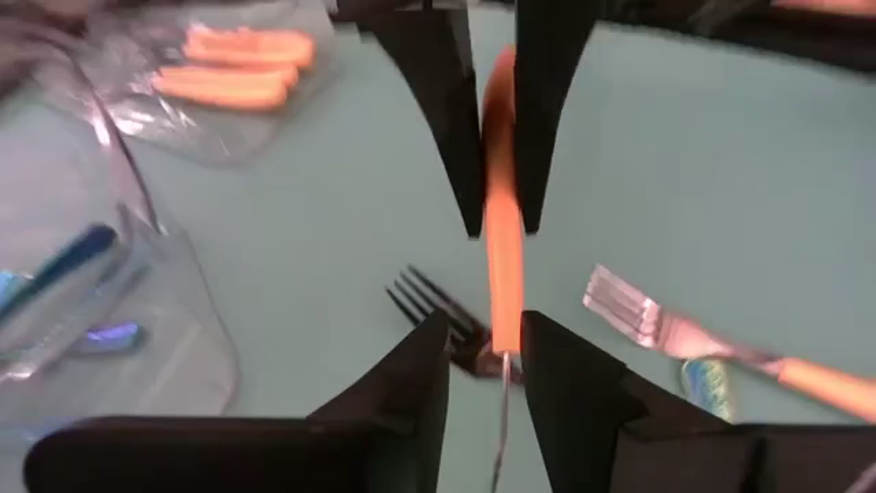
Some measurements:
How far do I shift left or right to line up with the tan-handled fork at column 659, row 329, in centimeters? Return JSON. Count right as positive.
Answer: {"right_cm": 9.7}
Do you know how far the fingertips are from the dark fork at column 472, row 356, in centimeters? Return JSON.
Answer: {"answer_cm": 10.8}
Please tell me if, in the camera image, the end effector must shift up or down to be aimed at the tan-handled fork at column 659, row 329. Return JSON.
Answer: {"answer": "down"}
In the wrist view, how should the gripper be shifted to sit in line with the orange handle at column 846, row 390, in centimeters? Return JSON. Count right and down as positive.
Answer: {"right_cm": 16.5, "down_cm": 6.6}
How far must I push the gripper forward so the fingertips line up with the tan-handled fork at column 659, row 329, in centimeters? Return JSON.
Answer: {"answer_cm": 9.5}
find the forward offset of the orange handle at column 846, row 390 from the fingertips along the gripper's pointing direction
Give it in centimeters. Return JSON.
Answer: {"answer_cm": 6.2}
